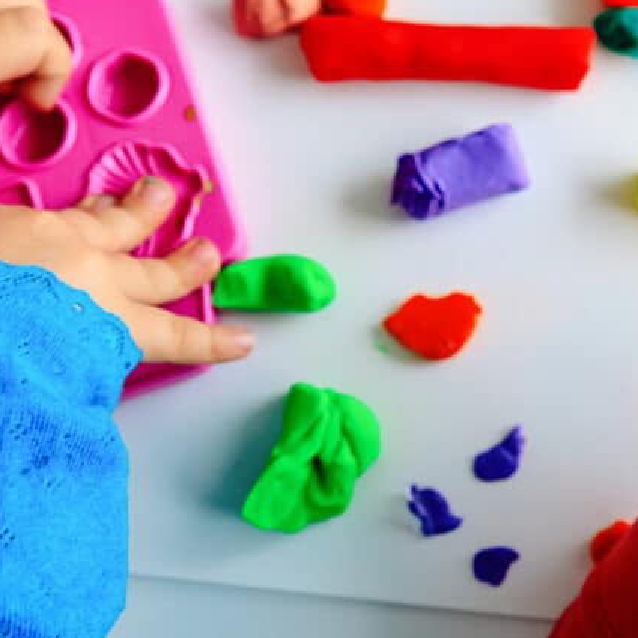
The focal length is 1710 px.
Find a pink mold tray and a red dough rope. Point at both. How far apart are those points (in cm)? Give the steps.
Pink mold tray: pixel (95, 139), depth ~ 47.8 cm
Red dough rope: pixel (446, 53), depth ~ 47.4 cm
Offset in the image plane ~ 10.1 cm
Depth offset = 47.8 - 47.4 = 0.4 cm
Distance = sqrt(offset in the image plane**2 + depth offset**2) = sqrt(10.1**2 + 0.4**2) = 10.1 cm
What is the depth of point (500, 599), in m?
0.449
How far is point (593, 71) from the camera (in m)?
0.479
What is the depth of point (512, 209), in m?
0.469
